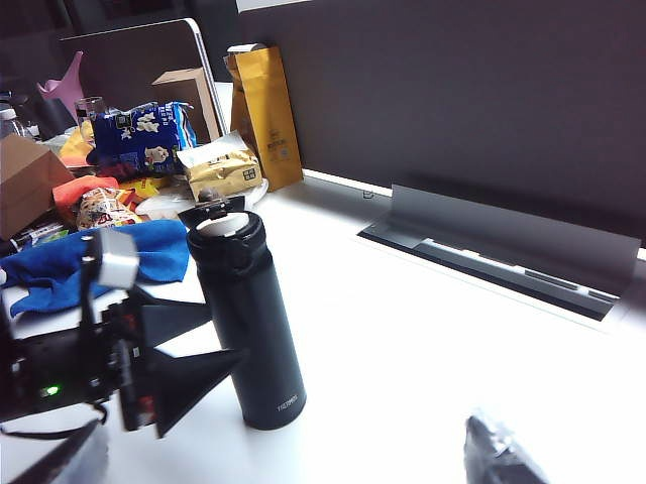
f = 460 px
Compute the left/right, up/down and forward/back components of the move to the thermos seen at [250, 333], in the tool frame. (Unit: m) Shift 0.061 m left, 0.185 m down and 0.223 m forward.
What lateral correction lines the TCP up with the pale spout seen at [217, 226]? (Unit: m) Maybe 0.083 m left.
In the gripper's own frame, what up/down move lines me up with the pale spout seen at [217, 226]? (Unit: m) Shift 0.095 m down.
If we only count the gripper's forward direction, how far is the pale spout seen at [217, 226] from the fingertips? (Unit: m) Still 0.246 m.
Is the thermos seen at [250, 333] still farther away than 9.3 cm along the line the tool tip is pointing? Yes.
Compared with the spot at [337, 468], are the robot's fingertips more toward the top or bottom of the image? The robot's fingertips are closer to the top edge than the spot at [337, 468].
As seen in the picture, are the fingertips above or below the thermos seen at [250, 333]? The fingertips appear below the thermos seen at [250, 333] in the picture.
